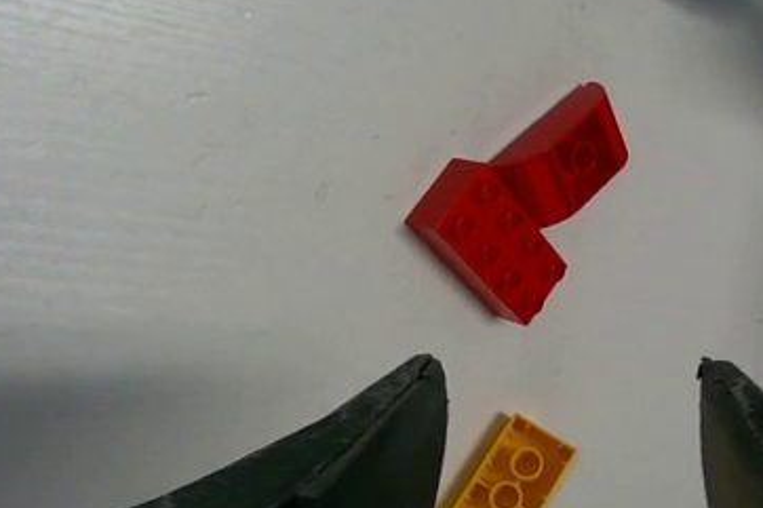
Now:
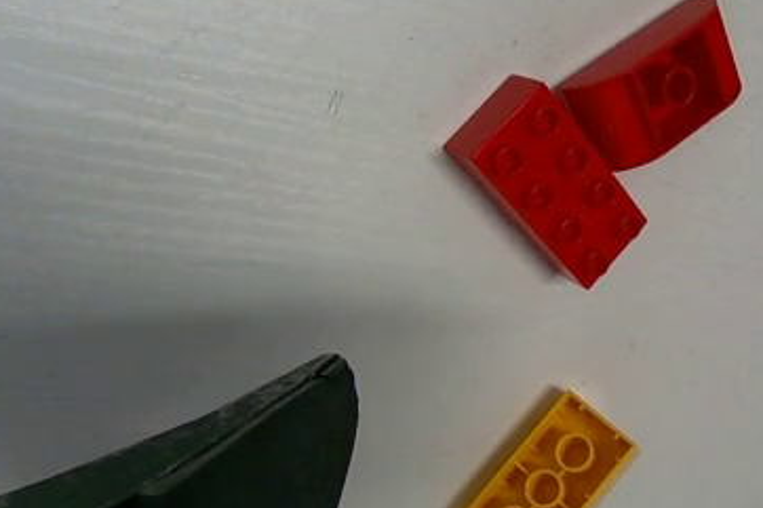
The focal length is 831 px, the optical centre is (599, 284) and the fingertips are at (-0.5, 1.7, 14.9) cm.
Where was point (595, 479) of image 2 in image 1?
[547, 483]
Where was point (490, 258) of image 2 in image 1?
[445, 308]
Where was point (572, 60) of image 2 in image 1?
[497, 142]
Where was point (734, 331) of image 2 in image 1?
[637, 350]
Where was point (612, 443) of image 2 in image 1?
[557, 451]
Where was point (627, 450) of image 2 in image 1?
[571, 455]
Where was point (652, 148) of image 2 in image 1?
[567, 207]
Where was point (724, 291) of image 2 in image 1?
[626, 318]
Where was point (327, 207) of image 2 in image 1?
[320, 277]
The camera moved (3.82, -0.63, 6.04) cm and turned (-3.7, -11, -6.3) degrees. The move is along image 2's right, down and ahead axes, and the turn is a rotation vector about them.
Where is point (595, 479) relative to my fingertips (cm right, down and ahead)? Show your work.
Same point in image 1: (547, 483)
Lens distortion: small
Without the rotation = (547, 483) rotated by (3.7, 11, 6.3) degrees = (688, 430)
Disparity in x = 688 - 595 = 93 px
Pixels from centre = 688 - 599 = 89 px
Depth = (focal length · move right - pixels from centre · move ahead) / disparity = (831 · 3.82 - 89 · 6.04) / 93 = (3174.42 - 537.56) / 93 = 2636.86 / 93 = 28.4 cm
Right of the camera = (x - centre x) · depth / focal length = (595 - 599) · 28.4 / 831 = -0.1 cm
Down from the camera = (y - centre y) · depth / focal length = (479 - 284) · 28.4 / 831 = 6.7 cm
Offset = (right, down, depth) - fingertips = (-0.1, 6.7, 28.4) - (-0.5, 1.7, 14.9) = (0.4, 5.0, 13.5) cm
Between the fingers? no
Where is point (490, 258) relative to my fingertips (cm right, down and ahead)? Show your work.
Same point in image 1: (445, 308)
Lens distortion: small
Without the rotation = (445, 308) rotated by (3.7, 11, 6.3) degrees = (607, 246)
Disparity in x = 607 - 490 = 117 px
Pixels from centre = 607 - 599 = 8 px
Depth = (focal length · move right - pixels from centre · move ahead) / disparity = (831 · 3.82 - 8 · 6.04) / 117 = (3174.42 - 48.32) / 117 = 3126.1 / 117 = 26.7 cm
Right of the camera = (x - centre x) · depth / focal length = (490 - 599) · 26.7 / 831 = -3.5 cm
Down from the camera = (y - centre y) · depth / focal length = (258 - 284) · 26.7 / 831 = -0.8 cm
Offset = (right, down, depth) - fingertips = (-3.5, -0.8, 26.7) - (-0.5, 1.7, 14.9) = (-3.0, -2.5, 11.8) cm
Between the fingers? no
